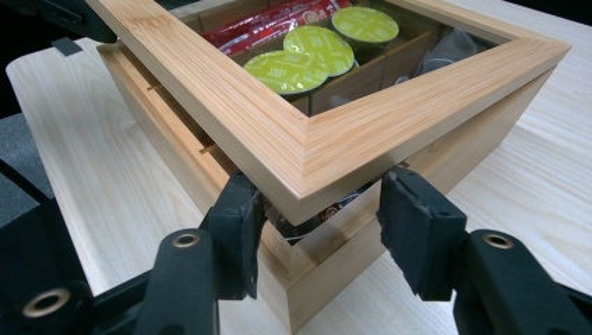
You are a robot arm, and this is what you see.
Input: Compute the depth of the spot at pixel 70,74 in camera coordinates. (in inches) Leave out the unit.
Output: 13
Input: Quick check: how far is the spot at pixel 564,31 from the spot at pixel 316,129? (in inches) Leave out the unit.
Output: 19
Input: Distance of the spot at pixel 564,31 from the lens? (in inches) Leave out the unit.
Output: 15
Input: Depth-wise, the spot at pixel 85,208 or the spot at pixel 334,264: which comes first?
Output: spot at pixel 334,264
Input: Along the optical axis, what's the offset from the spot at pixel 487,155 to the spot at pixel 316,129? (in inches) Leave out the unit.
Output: -6
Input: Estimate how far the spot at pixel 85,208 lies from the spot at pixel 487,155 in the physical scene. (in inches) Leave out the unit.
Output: 12
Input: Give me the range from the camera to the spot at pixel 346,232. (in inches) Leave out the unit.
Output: 4
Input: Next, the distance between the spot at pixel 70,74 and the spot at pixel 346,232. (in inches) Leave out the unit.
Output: 15
